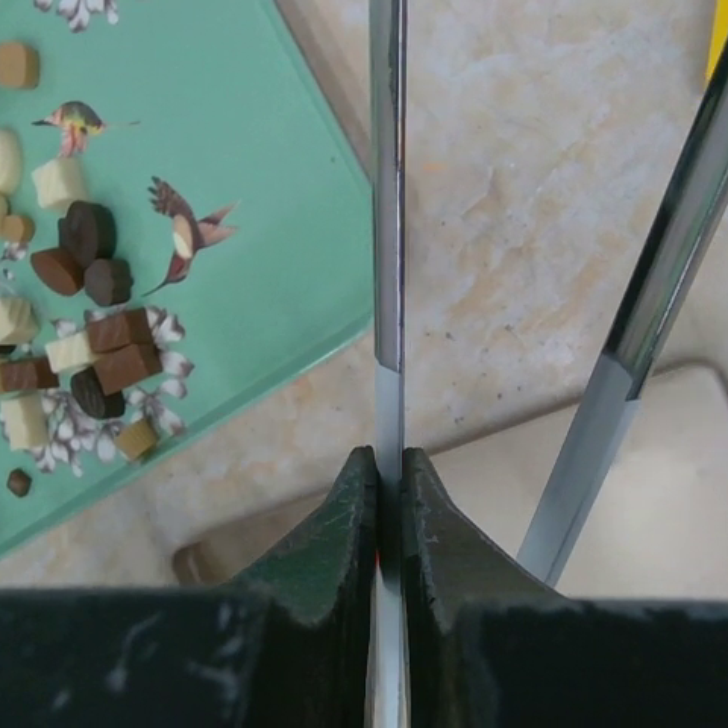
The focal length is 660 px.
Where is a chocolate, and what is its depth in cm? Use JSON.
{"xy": [100, 405], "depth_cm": 38.6}
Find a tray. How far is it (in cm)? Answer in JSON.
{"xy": [185, 67], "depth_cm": 34.7}
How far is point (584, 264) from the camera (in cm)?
28.7
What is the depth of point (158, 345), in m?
0.379
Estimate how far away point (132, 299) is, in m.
0.382
